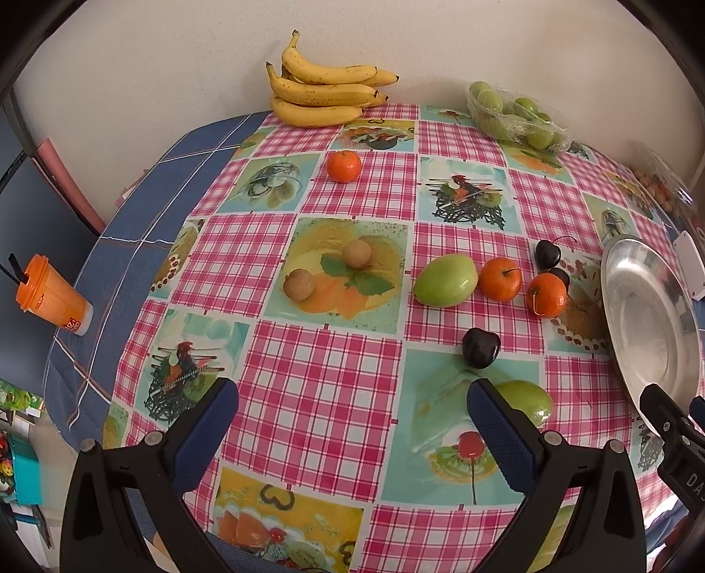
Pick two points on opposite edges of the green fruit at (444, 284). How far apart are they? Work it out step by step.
Physical size: about 3.8 cm
Opposite edges: (436, 257), (452, 306)
Size in pixels = sqrt((452 - 436)^2 + (306 - 257)^2) = 52 px
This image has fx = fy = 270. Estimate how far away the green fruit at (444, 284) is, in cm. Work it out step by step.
Distance from the camera = focal length * physical size / size in pixels = 270 * 3.8 / 52 = 19.7 cm
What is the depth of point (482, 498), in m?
0.14
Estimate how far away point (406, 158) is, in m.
0.30
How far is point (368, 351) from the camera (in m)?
0.20
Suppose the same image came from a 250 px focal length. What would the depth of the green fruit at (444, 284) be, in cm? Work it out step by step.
Distance from the camera = focal length * physical size / size in pixels = 250 * 3.8 / 52 = 18.3 cm
